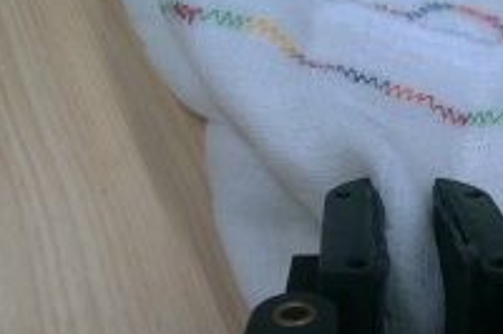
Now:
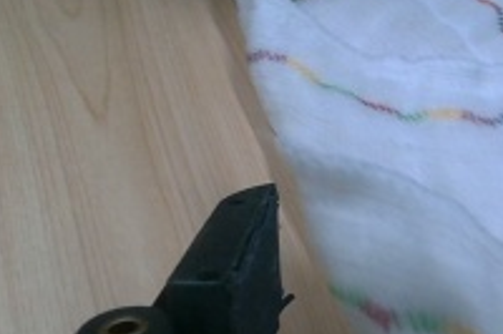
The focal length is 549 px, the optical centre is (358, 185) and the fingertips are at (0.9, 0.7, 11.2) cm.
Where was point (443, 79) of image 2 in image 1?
out of view
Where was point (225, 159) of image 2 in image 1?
[80, 104]
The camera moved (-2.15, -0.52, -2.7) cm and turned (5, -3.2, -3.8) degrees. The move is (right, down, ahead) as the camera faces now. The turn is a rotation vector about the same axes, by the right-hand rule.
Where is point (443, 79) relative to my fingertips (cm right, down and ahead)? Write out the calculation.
Same point in image 1: out of view, so can't triangulate
Depth ≈ 20.6 cm
Right of the camera = (x - centre x) · depth / focal length = (443 - 358) · 20.6 / 549 = 3.2 cm
Down from the camera = (y - centre y) · depth / focal length = (79 - 185) · 20.6 / 549 = -4.0 cm
From the fingertips = (right, down, depth) - fingertips = (3.2, -4.0, 20.6) - (0.9, 0.7, 11.2) = (2.3, -4.7, 9.4) cm
Between the fingers? no
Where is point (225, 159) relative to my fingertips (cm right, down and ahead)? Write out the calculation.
Same point in image 1: (80, 104)
Lens distortion: small
Corrected for the turn = (80, 104) rotated by (-5, 3.2, 3.8) degrees = (124, 137)
Disparity in x = 124 - 225 = -101 px
Pixels from centre = 124 - 358 = -234 px
Depth = (focal length · move right - pixels from centre · move ahead) / disparity = (549 · (-2.15) - (-234) · (-2.7)) / (-101) = (-1180.35 - 631.8) / (-101) = -1812.15 / (-101) = 17.9 cm
Right of the camera = (x - centre x) · depth / focal length = (225 - 358) · 17.9 / 549 = -4.3 cm
Down from the camera = (y - centre y) · depth / focal length = (159 - 185) · 17.9 / 549 = -0.8 cm
From the fingertips = (right, down, depth) - fingertips = (-4.3, -0.8, 17.9) - (0.9, 0.7, 11.2) = (-5.2, -1.5, 6.7) cm
Between the fingers? no
